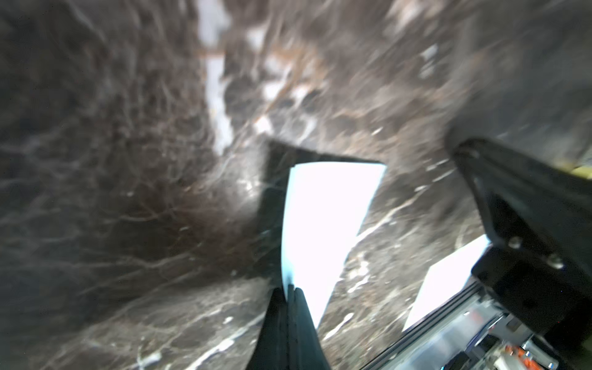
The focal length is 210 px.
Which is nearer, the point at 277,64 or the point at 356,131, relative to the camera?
the point at 277,64

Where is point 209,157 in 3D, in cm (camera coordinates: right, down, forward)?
(-2.5, -0.6, 6.5)

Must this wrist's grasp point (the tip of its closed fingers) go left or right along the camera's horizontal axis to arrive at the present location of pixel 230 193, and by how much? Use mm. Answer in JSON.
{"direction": "left", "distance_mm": 21}

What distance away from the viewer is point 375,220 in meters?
0.122

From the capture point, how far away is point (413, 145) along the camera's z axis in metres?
0.108

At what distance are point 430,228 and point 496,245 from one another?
4.5 centimetres

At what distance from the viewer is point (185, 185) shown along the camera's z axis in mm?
65

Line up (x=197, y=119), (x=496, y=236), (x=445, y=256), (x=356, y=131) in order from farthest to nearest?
(x=445, y=256)
(x=496, y=236)
(x=356, y=131)
(x=197, y=119)

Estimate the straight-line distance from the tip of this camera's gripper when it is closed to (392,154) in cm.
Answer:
8.1

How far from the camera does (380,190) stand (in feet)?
0.367

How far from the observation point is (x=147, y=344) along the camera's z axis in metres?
0.087

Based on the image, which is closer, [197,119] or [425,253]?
[197,119]

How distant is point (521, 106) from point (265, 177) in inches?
7.27

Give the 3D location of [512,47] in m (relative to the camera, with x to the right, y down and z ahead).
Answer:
(0.117, -0.065, 0.109)

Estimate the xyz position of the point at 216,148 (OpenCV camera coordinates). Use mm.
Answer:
(-23, -9, 65)

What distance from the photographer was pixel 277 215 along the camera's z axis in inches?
3.44

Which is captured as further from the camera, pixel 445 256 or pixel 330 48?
pixel 445 256

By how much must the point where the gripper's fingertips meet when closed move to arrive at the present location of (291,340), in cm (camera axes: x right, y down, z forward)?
(0.0, -0.3, -3.0)

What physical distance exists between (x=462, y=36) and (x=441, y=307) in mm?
340

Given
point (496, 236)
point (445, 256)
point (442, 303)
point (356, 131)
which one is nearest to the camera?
point (356, 131)

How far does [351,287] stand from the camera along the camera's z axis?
5.80 inches

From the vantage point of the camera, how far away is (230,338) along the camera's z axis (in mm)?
111

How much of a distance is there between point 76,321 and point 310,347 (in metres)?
0.078

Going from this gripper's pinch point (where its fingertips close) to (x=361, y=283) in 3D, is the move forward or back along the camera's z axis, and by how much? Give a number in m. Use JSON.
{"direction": "forward", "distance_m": 0.055}

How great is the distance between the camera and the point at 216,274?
0.087 meters

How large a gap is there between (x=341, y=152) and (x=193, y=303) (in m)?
0.087

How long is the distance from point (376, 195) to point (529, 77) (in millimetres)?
126
